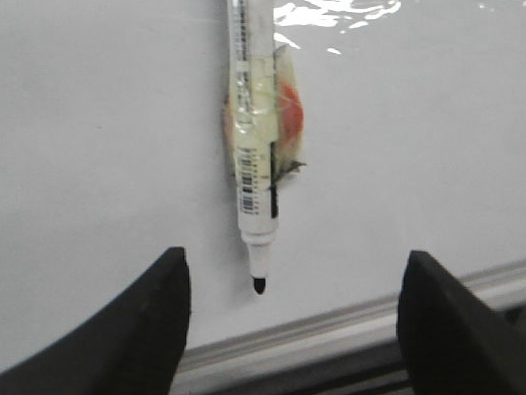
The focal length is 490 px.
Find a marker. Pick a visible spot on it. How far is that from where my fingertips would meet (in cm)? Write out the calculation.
Where the fingertips would meet: pixel (294, 284), depth ~ 11.6 cm
Marker: pixel (251, 63), depth ~ 16.5 cm
Ahead = object depth - fingertip depth = 16.5 - 11.6 = 4.9 cm
Right of the fingertips ~ -1.4 cm
Down from the fingertips ~ -6.0 cm
Straight-line distance = sqrt(ahead**2 + right**2 + down**2) = sqrt(4.9**2 + (-1.4)**2 + (-6.0)**2) = 7.9 cm
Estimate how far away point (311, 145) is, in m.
0.200
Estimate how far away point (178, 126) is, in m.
0.189
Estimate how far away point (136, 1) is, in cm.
17.8
